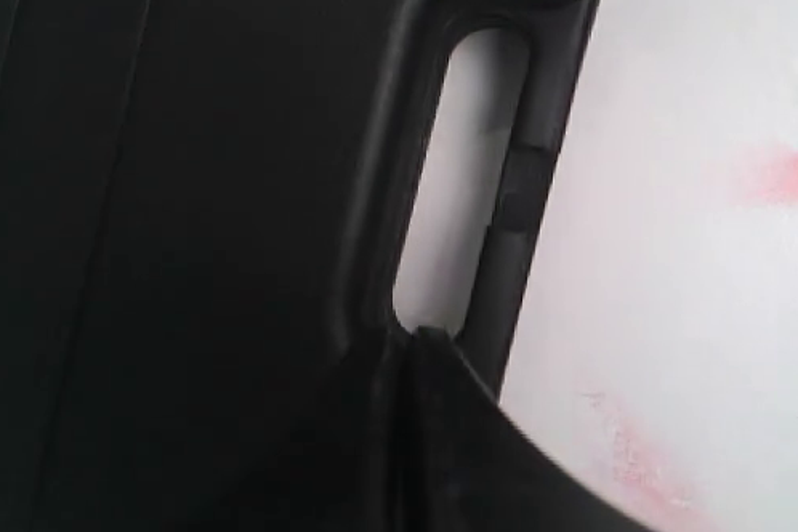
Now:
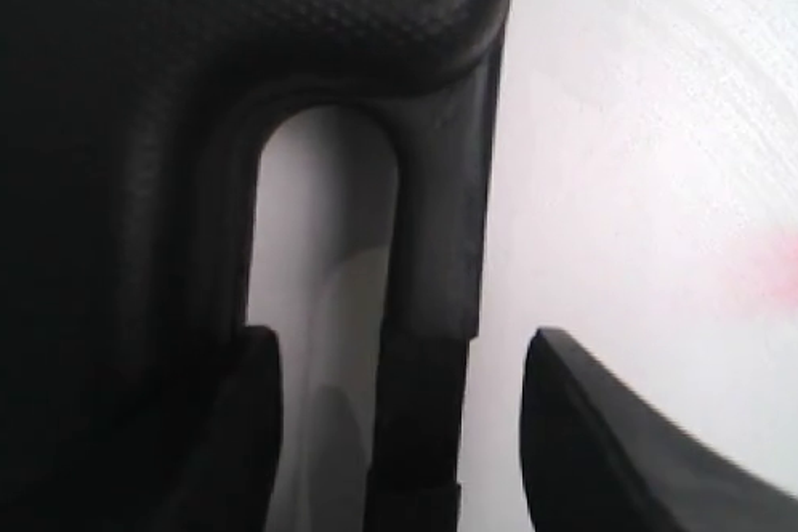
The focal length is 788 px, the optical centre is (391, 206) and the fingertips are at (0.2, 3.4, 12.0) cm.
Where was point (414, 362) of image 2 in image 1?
[519, 159]
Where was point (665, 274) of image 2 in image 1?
[692, 166]
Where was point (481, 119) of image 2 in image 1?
[582, 29]
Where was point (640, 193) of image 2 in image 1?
[684, 112]
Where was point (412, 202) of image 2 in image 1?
[532, 71]
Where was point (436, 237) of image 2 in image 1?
[542, 91]
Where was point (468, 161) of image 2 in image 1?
[570, 51]
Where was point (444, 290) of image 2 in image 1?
[545, 121]
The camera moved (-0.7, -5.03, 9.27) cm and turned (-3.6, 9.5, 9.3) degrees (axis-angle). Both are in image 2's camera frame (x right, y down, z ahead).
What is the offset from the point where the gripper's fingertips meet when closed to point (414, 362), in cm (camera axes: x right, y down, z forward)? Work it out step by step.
In image 1: (519, 159)
Lens distortion: small
Corrected for the turn = (519, 159) rotated by (3.6, -9.5, -9.3) degrees = (375, 101)
Parallax in y = 101 − 362 = -261 px
Pixels from centre = 101 − 206 = -105 px
Depth = (focal length × move down − pixels from centre × move ahead) ÷ parallax = (788 × (-5.03) − (-105) × 9.27) ÷ (-261) = (-3963.64 − (-973.35)) ÷ (-261) = -2990.29 ÷ (-261) = 11.5 cm
Right of the camera = (x − centre x) × depth ÷ focal length = (414 − 391) × 11.5 ÷ 788 = 0.3 cm
Down from the camera = (y − centre y) × depth ÷ focal length = (362 − 206) × 11.5 ÷ 788 = 2.3 cm
Offset = (right, down, depth) − fingertips = (0.3, 2.3, 11.5) − (0.2, 3.4, 12.0) = (0.1, -1.1, -0.5) cm
Would closing now pinch that exact spot? maybe
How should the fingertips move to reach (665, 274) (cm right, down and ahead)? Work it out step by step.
In image 1: (692, 166)
Lens distortion: small
Corrected for the turn = (692, 166) rotated by (3.6, -9.5, -9.3) degrees = (538, 83)
Parallax in y = 83 − 274 = -191 px
Pixels from centre = 83 − 206 = -123 px
Depth = (focal length × move down − pixels from centre × move ahead) ÷ parallax = (788 × (-5.03) − (-123) × 9.27) ÷ (-191) = (-3963.64 − (-1140.21)) ÷ (-191) = -2823.43 ÷ (-191) = 14.8 cm
Right of the camera = (x − centre x) × depth ÷ focal length = (665 − 391) × 14.8 ÷ 788 = 5.1 cm
Down from the camera = (y − centre y) × depth ÷ focal length = (274 − 206) × 14.8 ÷ 788 = 1.3 cm
Offset = (right, down, depth) − fingertips = (5.1, 1.3, 14.8) − (0.2, 3.4, 12.0) = (4.9, -2.1, 2.8) cm
Would closing now pinch that exact spot? no
